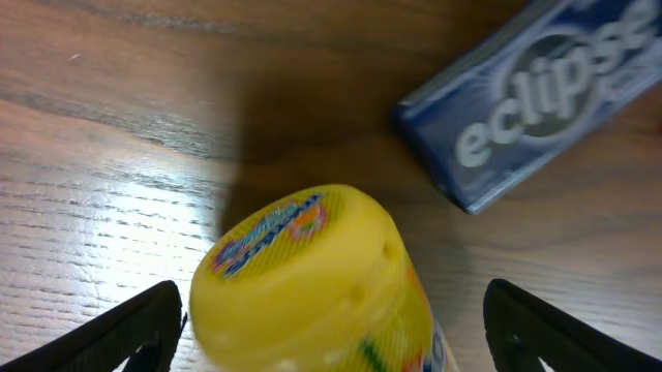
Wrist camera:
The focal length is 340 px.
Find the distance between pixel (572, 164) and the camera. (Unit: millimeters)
I'd say 122 mm.
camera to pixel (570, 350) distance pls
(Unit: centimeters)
I'd say 6.1 cm.
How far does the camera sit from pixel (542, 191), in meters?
Roughly 0.124 m.
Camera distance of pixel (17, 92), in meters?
I'd say 0.098 m.
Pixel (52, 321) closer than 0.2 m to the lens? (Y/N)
Y
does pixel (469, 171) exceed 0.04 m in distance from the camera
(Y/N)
Y
